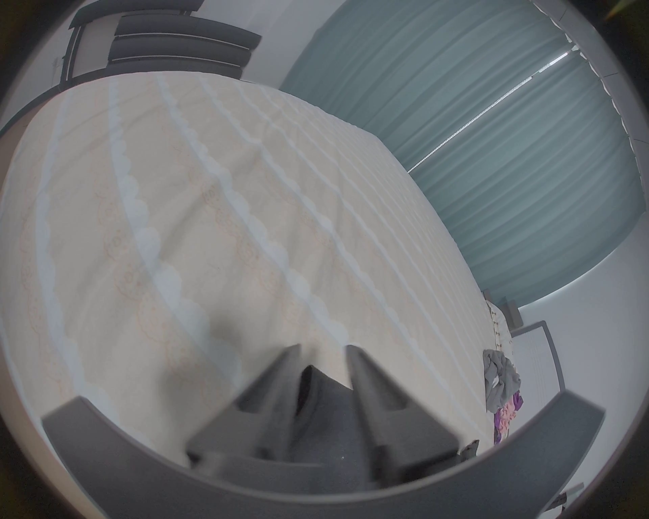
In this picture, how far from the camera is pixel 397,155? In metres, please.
Roughly 1.292 metres
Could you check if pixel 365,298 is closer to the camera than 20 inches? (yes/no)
Yes
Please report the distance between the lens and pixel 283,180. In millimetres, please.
Roughly 189 millimetres
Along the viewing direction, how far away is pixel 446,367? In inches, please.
Roughly 9.4 inches
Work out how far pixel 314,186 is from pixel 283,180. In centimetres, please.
Roughly 4.8 centimetres
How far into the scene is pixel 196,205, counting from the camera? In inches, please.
Roughly 4.4 inches
